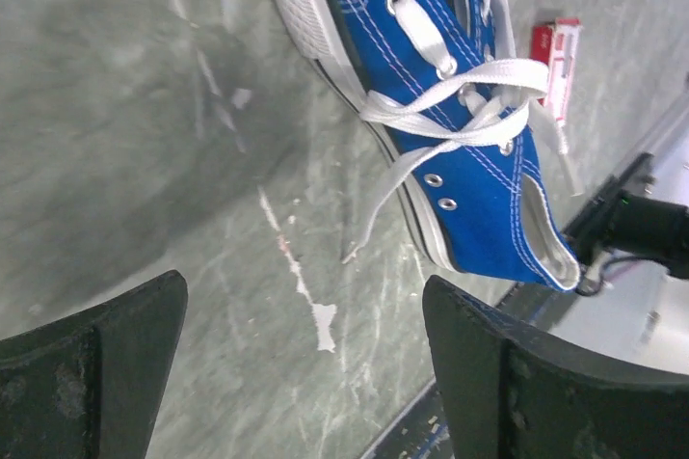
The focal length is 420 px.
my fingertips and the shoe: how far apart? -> about 0.092 m
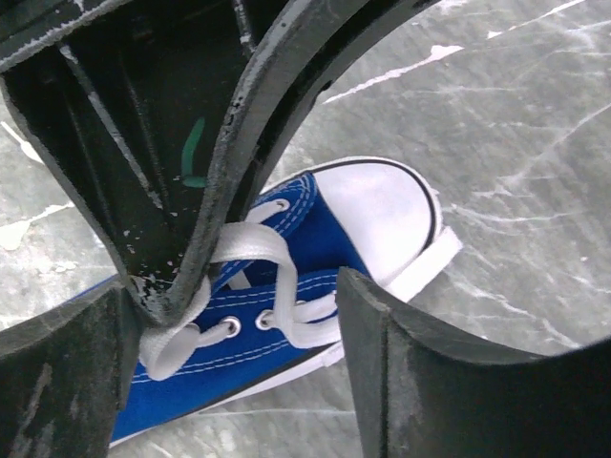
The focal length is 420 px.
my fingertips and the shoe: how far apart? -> about 0.068 m
